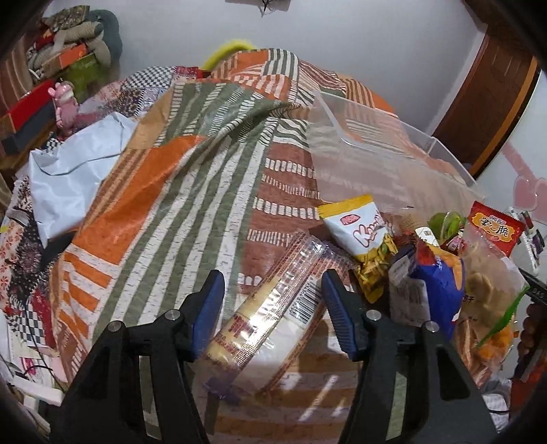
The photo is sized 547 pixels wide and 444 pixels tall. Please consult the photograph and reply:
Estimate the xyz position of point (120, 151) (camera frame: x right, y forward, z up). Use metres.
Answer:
(-0.363, 0.378, 0.164)

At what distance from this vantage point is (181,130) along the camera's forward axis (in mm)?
238

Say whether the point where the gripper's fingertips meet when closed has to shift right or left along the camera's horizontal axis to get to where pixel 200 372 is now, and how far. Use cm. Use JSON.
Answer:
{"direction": "left", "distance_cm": 4.1}

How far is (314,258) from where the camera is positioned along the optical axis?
13.8 centimetres

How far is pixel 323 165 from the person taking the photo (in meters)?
0.201

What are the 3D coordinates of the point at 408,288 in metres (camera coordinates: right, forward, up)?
(0.063, 0.080, -0.032)

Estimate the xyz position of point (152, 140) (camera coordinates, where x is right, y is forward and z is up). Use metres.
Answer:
(-0.186, 0.265, 0.123)

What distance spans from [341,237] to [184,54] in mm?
1581

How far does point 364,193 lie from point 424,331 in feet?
0.507

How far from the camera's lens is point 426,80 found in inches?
49.76

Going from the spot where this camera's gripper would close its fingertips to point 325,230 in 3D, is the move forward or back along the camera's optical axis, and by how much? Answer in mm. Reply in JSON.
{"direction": "forward", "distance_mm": 38}

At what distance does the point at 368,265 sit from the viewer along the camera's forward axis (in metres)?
0.138

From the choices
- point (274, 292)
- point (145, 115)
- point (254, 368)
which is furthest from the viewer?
point (145, 115)

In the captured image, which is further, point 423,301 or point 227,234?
point 227,234

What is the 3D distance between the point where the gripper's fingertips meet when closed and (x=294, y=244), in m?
0.026

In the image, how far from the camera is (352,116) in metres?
0.269

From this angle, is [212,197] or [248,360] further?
[212,197]

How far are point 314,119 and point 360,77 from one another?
1654mm

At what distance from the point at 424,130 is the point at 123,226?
2704 millimetres

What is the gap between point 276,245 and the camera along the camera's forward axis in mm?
158

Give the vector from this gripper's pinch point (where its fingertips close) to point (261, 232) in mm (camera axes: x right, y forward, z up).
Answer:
(-10, 33, 26)

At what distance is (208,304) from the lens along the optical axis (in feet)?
0.285

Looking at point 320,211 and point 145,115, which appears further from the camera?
point 145,115

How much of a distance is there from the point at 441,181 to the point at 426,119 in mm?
2383

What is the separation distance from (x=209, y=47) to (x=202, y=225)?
1.493m

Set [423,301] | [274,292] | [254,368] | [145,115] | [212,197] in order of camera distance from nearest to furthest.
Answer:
[423,301] < [254,368] < [274,292] < [212,197] < [145,115]

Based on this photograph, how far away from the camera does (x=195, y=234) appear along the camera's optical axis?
162 mm
